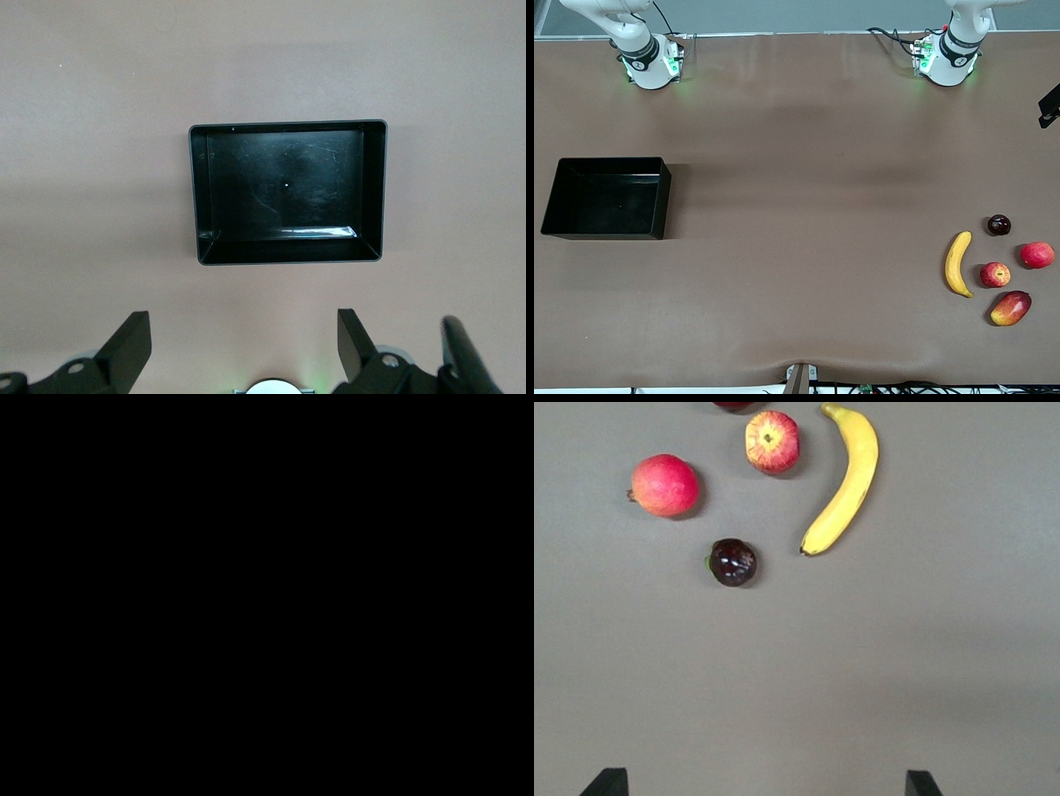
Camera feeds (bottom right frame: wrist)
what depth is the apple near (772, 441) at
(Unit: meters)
Approx. 0.552 m.

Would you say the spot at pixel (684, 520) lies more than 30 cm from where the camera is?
Yes.

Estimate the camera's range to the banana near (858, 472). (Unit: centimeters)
Approx. 57.6 cm.

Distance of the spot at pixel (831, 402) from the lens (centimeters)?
Approx. 59.9 cm.

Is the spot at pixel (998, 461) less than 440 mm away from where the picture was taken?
No.

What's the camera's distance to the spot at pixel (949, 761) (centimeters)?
Approx. 63.8 cm.

